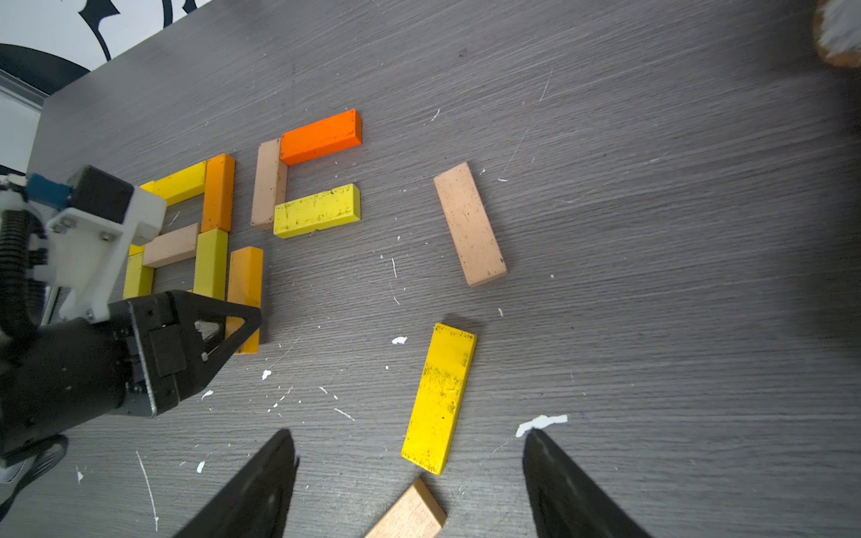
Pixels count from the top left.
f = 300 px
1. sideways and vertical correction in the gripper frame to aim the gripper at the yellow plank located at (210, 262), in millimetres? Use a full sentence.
Aligning the claw with the yellow plank located at (210, 262) in the end effector's frame takes 222 millimetres left and 48 millimetres down.
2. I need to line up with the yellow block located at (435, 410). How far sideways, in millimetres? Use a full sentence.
Measured sideways from the fingers, the position of the yellow block located at (435, 410) is 12 millimetres right.
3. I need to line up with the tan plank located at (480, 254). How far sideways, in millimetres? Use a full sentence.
Measured sideways from the fingers, the position of the tan plank located at (480, 254) is 45 millimetres right.
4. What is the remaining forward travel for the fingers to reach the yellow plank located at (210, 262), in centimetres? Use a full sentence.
In the pointing direction, the distance still to close between the jaws and the yellow plank located at (210, 262) is 22.8 centimetres.
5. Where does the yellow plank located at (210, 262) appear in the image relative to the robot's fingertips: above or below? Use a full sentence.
The yellow plank located at (210, 262) appears above the robot's fingertips in the image.
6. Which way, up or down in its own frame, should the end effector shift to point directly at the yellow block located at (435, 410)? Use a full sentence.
In the gripper's own frame, the vertical direction toward the yellow block located at (435, 410) is down.
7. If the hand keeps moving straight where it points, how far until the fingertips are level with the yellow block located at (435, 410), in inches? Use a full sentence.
Only counting the approach direction, the yellow block located at (435, 410) is forward of the fingertip plane by 3.3 inches.
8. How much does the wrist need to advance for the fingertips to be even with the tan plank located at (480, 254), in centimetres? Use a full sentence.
The fingertips would come level with the tan plank located at (480, 254) after a forward move of 14.0 centimetres.
